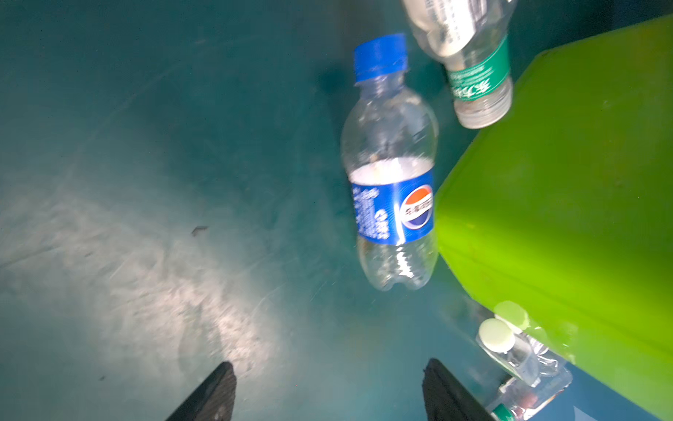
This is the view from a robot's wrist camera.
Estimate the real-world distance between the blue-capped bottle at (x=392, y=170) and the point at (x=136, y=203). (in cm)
14.9

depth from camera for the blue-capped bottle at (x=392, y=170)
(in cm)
15.5

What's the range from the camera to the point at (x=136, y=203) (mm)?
135

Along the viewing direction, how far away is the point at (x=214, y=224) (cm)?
15.8

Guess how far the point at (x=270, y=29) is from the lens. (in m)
0.150

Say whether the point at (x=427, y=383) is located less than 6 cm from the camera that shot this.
no

